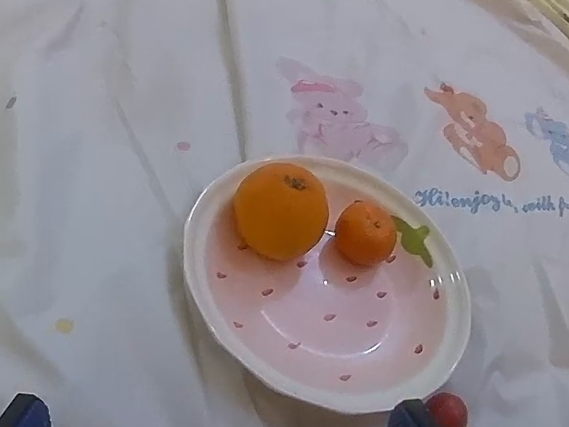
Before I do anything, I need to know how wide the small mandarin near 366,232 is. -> Best guess: 4.4cm.
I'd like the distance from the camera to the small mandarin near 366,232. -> Somewhere near 29.8cm.
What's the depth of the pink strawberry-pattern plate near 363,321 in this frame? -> Roughly 29.2cm.
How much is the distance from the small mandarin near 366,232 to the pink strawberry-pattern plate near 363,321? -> approx 6.0cm
